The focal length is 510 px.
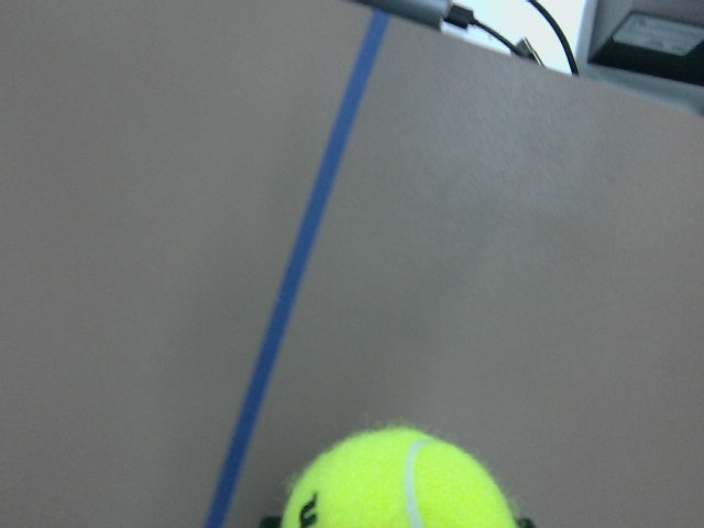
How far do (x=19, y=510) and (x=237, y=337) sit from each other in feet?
0.527

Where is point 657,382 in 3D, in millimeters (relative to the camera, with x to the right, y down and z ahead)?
(165, 65, 274)

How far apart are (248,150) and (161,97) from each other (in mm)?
63

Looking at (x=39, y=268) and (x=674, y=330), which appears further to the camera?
(x=39, y=268)

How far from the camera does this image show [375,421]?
11.07 inches

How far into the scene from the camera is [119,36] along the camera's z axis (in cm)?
30.7

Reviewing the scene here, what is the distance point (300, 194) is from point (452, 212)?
8.8 centimetres

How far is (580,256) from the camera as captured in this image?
281 millimetres

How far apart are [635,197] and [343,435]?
209 mm

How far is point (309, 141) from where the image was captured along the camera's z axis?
29.5cm

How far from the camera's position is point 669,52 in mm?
343

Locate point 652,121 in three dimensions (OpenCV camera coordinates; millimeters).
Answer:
(169, -79, 285)

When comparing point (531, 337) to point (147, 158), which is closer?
point (531, 337)

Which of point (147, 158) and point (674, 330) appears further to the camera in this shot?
point (147, 158)

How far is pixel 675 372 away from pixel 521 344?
0.272ft

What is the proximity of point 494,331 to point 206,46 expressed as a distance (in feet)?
0.777

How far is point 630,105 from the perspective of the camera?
0.941ft

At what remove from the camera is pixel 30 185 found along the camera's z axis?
0.996 ft

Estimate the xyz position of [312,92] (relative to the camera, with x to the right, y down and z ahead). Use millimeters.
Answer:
(-23, -99, 297)

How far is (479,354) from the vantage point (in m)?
0.280

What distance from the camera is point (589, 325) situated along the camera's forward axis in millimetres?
278
